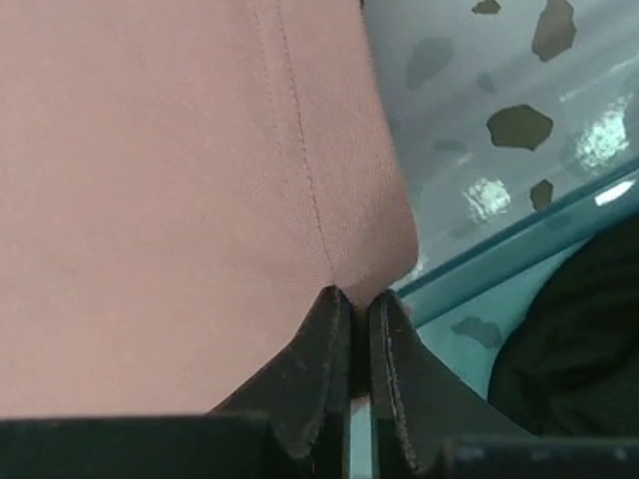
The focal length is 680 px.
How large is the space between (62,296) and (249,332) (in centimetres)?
8.0

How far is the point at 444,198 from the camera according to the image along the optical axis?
239mm

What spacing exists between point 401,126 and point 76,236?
0.425 feet

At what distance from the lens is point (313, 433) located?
0.235 feet

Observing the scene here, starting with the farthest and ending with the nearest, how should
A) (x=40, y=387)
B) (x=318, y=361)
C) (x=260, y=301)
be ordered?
1. (x=40, y=387)
2. (x=260, y=301)
3. (x=318, y=361)

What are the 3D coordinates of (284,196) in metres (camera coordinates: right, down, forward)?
(-0.012, -0.015, 0.232)

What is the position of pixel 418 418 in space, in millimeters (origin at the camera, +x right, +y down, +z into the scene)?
(11, 21, 78)

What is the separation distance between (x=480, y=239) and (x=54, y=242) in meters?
0.162

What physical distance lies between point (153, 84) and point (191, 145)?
0.077 feet

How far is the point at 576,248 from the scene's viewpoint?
23.0cm

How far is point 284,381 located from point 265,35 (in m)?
0.149

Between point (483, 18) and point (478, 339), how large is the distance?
0.387ft

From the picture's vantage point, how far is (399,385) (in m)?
0.090

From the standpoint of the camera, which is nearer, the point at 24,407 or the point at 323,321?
the point at 323,321

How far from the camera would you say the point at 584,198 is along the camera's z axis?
214 millimetres

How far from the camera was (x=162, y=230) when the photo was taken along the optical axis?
251mm

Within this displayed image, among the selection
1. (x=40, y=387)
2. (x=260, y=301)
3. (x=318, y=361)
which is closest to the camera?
(x=318, y=361)

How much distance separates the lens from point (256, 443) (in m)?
0.038

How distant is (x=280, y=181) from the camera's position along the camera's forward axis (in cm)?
23.1

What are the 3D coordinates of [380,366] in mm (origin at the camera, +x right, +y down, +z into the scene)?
(9, 18, 98)

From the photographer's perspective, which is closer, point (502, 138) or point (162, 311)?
point (502, 138)

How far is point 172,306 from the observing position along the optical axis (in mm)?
261
